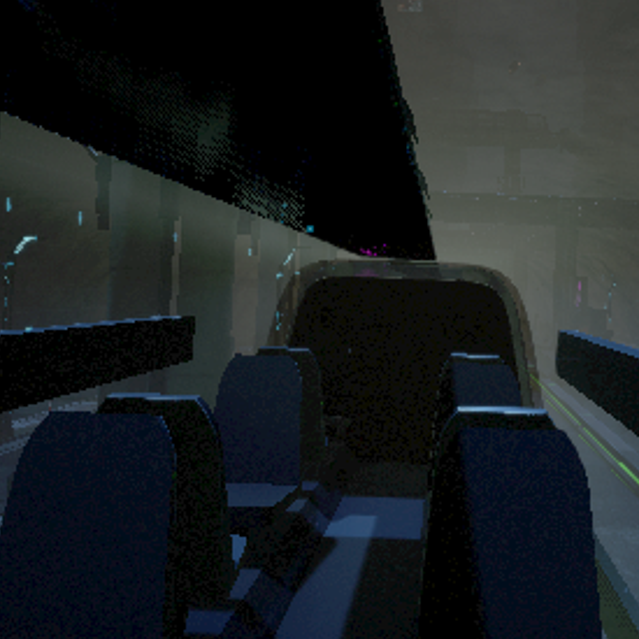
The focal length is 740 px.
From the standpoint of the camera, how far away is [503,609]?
6.79 feet

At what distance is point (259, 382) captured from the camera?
4.25m

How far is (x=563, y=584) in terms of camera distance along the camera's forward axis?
6.74 feet

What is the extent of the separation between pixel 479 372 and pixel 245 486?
137 cm

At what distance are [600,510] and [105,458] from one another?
1946 centimetres

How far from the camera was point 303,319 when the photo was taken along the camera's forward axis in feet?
24.0

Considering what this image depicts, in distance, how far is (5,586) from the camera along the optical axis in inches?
90.8

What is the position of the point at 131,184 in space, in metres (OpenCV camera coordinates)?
(-3.08, -2.35, 13.32)

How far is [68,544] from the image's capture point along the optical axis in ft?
7.55

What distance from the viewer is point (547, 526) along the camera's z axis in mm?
2088

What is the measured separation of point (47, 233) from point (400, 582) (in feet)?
107

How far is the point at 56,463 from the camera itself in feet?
7.72

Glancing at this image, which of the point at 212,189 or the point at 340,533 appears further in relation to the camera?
the point at 340,533

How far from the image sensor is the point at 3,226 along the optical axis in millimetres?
30831

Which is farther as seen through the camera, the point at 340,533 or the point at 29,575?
the point at 340,533

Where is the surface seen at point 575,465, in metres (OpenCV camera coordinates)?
(0.75, 0.42, 2.11)

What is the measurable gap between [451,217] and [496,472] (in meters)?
56.2

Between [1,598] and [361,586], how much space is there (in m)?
2.10

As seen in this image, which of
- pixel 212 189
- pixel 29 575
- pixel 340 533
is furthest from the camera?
pixel 340 533

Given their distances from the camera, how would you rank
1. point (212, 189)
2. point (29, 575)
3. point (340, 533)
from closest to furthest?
point (212, 189) < point (29, 575) < point (340, 533)

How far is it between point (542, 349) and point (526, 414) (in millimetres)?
60123

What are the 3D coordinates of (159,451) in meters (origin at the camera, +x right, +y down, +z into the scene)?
(-0.44, 0.37, 2.31)
